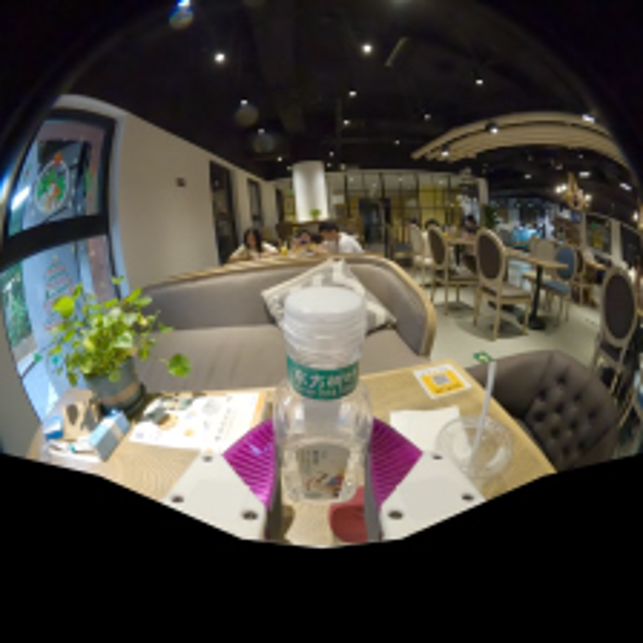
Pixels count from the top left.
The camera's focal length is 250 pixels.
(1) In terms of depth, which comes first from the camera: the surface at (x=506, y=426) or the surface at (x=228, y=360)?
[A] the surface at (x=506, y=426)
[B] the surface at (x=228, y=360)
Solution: [A] the surface at (x=506, y=426)
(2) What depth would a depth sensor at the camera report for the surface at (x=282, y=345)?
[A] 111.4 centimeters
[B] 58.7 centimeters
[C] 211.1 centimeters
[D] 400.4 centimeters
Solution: [A] 111.4 centimeters
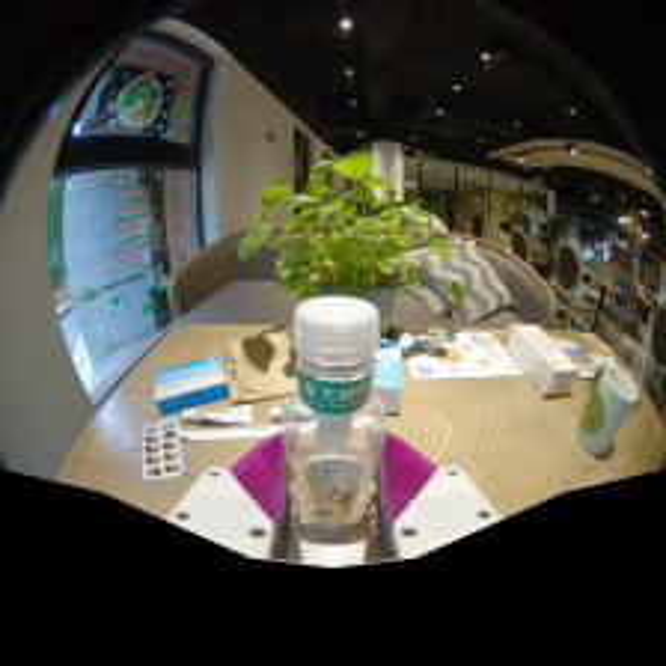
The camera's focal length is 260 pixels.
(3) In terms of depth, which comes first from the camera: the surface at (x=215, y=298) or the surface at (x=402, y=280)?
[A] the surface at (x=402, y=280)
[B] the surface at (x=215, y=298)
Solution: [A] the surface at (x=402, y=280)
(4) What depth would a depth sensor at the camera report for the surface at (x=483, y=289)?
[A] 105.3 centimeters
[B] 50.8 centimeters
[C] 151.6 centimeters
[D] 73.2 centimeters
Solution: [A] 105.3 centimeters
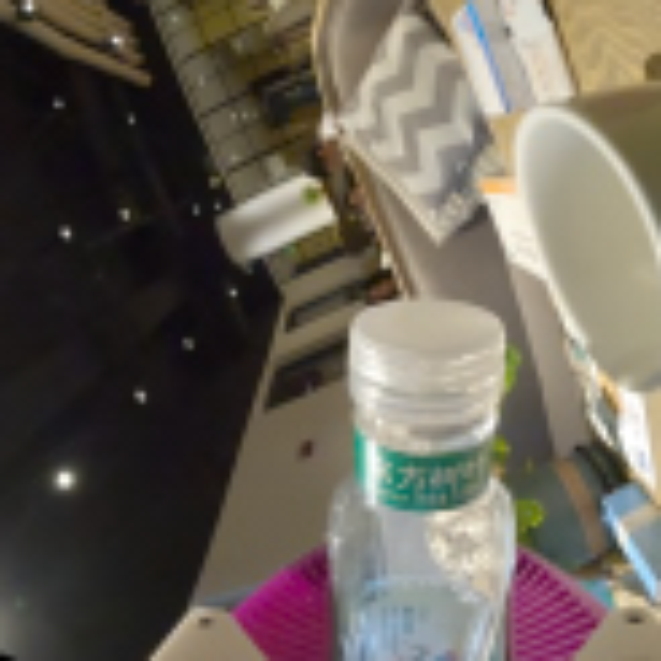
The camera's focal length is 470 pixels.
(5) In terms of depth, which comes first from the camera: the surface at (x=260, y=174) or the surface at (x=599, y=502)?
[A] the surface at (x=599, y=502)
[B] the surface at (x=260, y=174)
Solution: [A] the surface at (x=599, y=502)
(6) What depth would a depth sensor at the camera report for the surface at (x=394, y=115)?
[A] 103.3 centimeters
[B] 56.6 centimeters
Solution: [A] 103.3 centimeters
